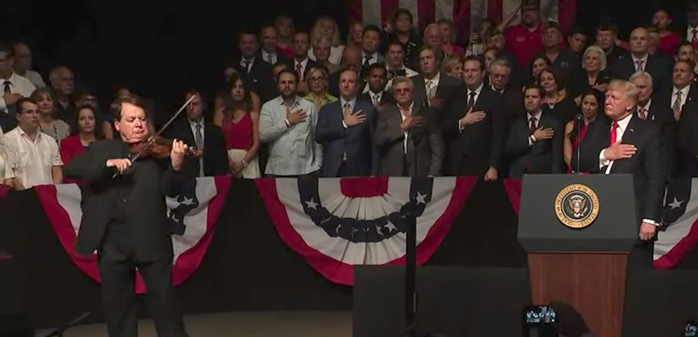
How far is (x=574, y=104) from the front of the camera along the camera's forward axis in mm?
13328

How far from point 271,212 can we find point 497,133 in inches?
87.8

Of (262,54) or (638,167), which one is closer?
(638,167)

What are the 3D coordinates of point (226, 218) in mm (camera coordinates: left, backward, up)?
(1087, -12641, -447)

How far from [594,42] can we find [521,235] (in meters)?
6.04

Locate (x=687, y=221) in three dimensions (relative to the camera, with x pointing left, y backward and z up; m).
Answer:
(-2.94, -12.36, -0.46)

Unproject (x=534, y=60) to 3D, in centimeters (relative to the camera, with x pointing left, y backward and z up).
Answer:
(-182, -1398, 107)

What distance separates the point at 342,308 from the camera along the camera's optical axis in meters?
13.0

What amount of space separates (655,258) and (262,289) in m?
3.49

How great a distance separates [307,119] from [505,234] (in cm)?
216

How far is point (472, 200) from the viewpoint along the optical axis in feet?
41.6

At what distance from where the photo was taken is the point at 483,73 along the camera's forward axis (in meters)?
13.8

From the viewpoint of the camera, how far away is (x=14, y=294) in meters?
11.1

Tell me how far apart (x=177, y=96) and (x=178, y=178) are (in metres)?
6.28

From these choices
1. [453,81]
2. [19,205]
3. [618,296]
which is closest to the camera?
[618,296]

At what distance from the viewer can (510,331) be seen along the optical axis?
32.9 feet

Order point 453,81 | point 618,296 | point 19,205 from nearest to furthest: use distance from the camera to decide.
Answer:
point 618,296
point 19,205
point 453,81

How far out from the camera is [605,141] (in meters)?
10.4

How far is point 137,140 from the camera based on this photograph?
9281mm

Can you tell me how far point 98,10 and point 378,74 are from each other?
12.4ft

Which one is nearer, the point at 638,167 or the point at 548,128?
the point at 638,167

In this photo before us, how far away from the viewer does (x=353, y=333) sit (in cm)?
1025

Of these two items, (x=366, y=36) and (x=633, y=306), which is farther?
(x=366, y=36)
